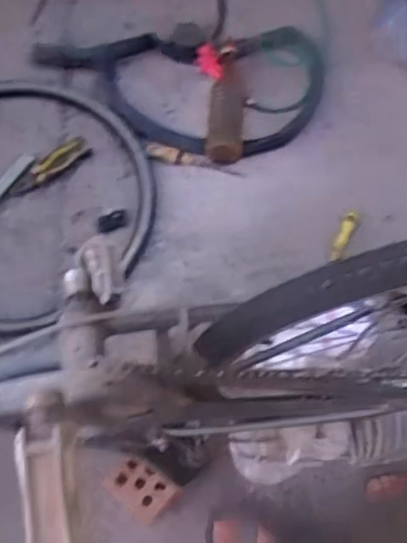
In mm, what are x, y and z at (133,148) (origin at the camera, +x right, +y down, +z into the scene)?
(-157, -270, 1456)

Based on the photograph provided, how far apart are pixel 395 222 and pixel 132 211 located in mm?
571

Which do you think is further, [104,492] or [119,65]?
[119,65]

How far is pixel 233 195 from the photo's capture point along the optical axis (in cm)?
142.1

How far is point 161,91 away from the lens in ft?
5.049

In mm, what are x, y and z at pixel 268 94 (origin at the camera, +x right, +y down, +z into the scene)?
(146, -399, 1519)

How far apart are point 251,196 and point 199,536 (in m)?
0.708

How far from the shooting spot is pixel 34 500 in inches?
13.73

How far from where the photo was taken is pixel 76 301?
57.8 centimetres

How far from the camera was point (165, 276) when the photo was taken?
1.344 metres

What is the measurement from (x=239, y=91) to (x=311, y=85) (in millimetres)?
168

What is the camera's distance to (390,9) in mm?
1636

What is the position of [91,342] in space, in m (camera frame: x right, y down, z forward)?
(-0.099, 0.063, 0.566)

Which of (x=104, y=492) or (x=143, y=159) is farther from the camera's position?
(x=143, y=159)

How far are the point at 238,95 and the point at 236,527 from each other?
36.67 inches

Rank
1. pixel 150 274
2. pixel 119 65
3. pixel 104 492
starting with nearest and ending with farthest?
pixel 104 492 → pixel 150 274 → pixel 119 65

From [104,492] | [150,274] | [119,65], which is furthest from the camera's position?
[119,65]

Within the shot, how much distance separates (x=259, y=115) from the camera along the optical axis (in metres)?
1.494

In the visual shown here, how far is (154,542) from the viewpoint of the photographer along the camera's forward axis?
1.138 meters

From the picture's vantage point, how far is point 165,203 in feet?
4.638

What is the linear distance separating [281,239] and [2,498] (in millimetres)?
763

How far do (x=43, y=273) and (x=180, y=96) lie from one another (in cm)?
52.5
